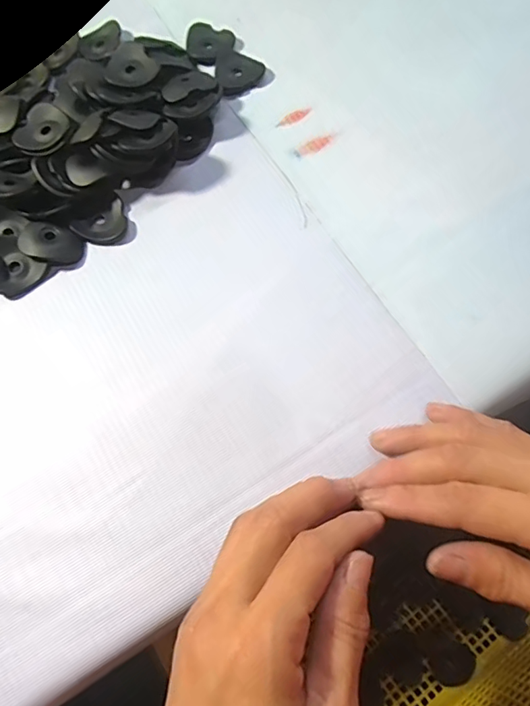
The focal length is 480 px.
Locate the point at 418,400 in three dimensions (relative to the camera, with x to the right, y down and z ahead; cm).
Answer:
(8.0, 2.5, 25.1)

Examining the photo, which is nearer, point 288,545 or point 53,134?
point 288,545

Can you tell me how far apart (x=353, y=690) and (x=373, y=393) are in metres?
0.135

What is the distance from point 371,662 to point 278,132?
417 millimetres

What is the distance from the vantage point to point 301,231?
29.2 cm

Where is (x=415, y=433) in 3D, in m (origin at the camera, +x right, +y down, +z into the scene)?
(0.071, 0.038, 0.226)

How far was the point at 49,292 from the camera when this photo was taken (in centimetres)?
28.6

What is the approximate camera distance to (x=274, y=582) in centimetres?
16.6

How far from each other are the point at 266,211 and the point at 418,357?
12.8 cm

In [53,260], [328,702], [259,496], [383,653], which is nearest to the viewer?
[328,702]

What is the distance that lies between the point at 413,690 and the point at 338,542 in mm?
302

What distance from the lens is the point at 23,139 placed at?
0.296 meters

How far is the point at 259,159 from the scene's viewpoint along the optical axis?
31.0cm

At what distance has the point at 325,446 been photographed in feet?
0.808

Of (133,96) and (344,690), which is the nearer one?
(344,690)

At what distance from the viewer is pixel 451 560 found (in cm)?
18.9

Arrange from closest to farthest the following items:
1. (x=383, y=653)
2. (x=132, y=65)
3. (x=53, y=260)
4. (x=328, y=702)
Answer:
(x=328, y=702) < (x=53, y=260) < (x=132, y=65) < (x=383, y=653)

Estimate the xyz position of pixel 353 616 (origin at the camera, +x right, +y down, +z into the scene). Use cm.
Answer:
(3.1, 9.3, 16.9)

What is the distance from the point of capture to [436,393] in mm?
252

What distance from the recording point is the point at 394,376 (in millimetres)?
257

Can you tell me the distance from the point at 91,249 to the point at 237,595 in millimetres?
218

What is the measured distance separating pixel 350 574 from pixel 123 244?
0.224 m

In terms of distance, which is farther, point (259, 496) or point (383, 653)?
point (383, 653)
